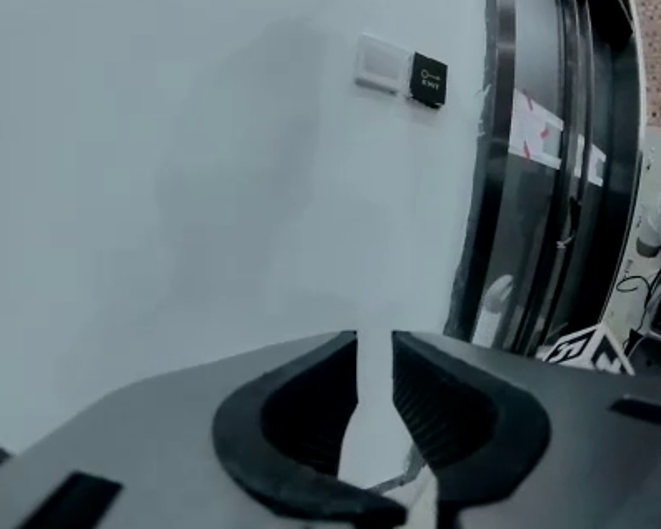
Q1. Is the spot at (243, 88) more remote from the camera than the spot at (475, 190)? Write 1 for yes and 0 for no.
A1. 0

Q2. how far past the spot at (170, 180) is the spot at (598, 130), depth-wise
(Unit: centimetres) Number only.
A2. 60.3

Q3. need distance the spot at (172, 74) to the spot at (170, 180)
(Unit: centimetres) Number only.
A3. 14.6

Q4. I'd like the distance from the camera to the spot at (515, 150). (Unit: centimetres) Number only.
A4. 72.0

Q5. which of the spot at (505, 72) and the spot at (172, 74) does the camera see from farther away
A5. spot at (505, 72)

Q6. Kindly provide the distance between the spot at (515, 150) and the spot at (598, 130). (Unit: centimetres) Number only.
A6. 111.8

